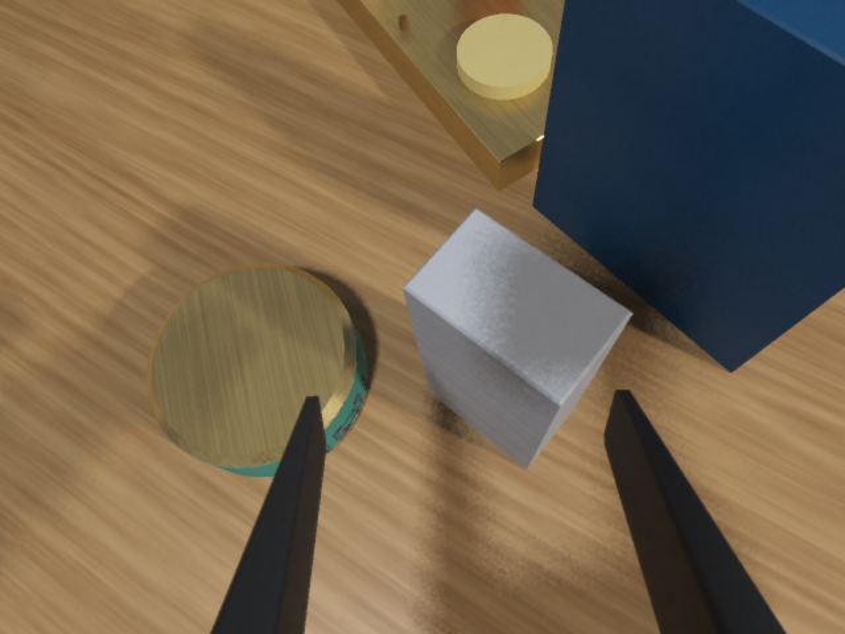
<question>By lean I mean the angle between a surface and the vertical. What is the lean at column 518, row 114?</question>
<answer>90°</answer>
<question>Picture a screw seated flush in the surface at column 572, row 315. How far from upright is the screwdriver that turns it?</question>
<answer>0°</answer>
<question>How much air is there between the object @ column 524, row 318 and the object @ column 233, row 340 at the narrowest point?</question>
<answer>3 centimeters</answer>
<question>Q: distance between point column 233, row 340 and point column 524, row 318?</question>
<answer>13 centimeters</answer>
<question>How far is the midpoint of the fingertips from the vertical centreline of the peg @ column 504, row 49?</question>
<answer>20 centimeters</answer>
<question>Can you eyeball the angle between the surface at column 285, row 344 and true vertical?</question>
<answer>90°</answer>
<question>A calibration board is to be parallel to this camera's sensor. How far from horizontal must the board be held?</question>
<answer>22°</answer>
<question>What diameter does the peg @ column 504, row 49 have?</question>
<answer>5 centimeters</answer>
